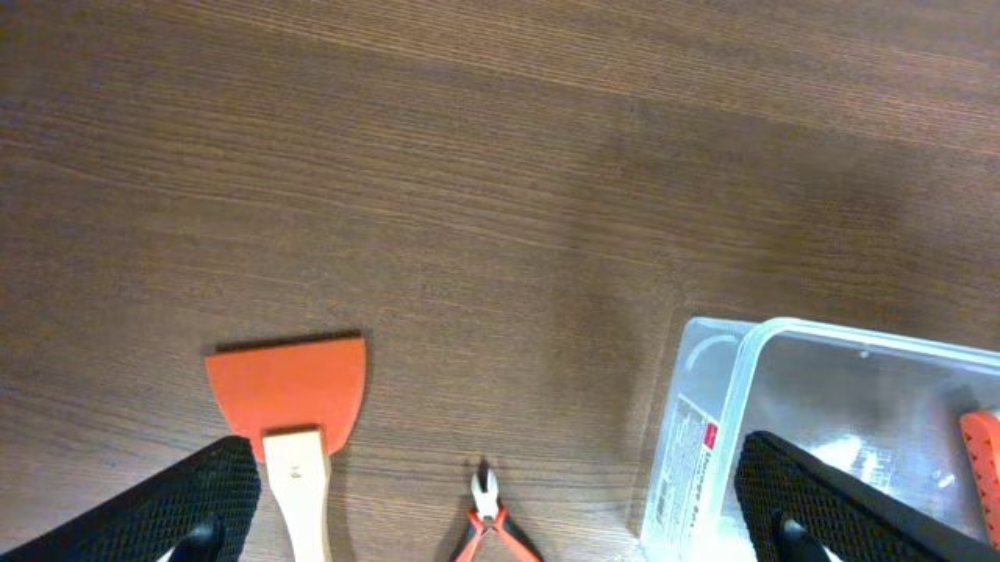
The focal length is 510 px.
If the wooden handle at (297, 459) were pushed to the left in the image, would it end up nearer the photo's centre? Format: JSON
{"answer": "no"}

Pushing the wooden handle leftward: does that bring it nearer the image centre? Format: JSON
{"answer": "no"}

